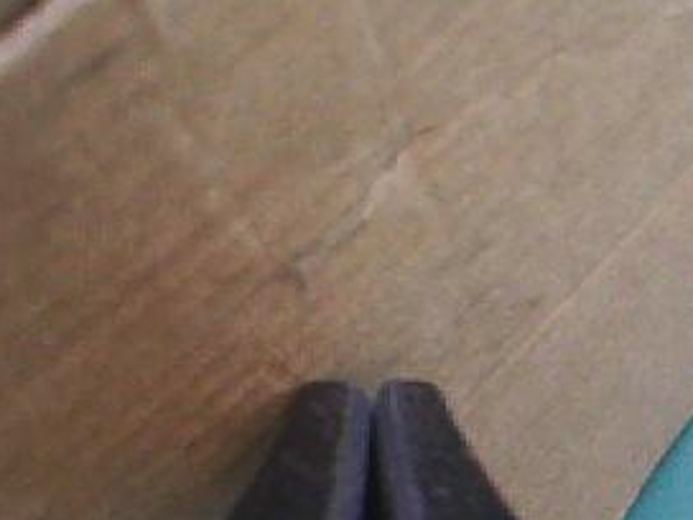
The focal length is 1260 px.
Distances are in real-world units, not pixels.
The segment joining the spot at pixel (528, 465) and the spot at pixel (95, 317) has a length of 10 centimeters.
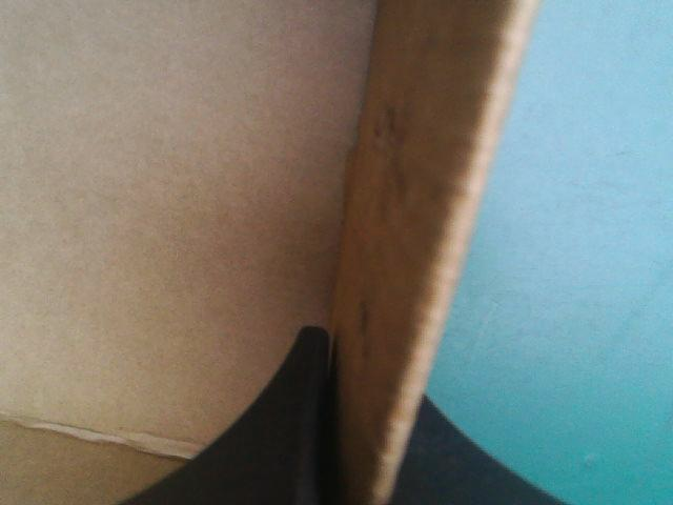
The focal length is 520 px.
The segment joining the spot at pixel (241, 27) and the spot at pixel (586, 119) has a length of 11 centimeters.
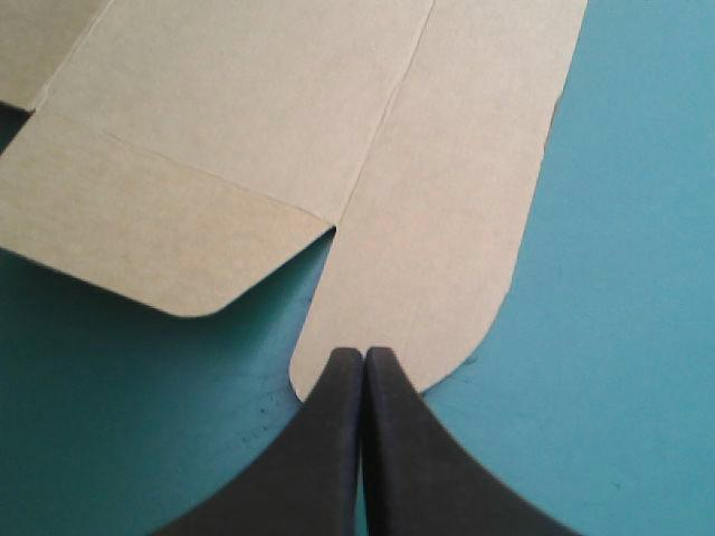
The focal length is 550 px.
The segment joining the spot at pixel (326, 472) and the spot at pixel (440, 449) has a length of 2 centimeters.
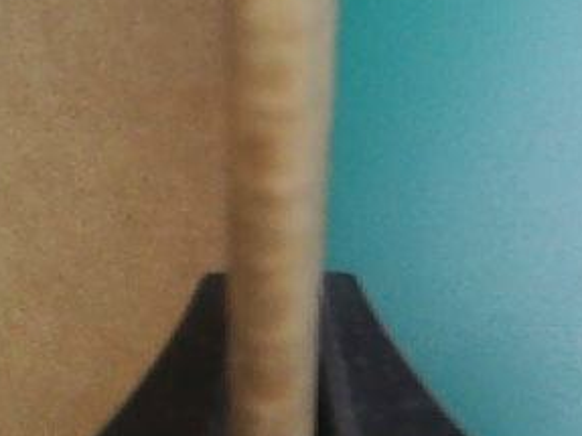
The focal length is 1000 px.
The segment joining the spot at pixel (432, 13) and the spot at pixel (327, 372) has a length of 37 centimeters.
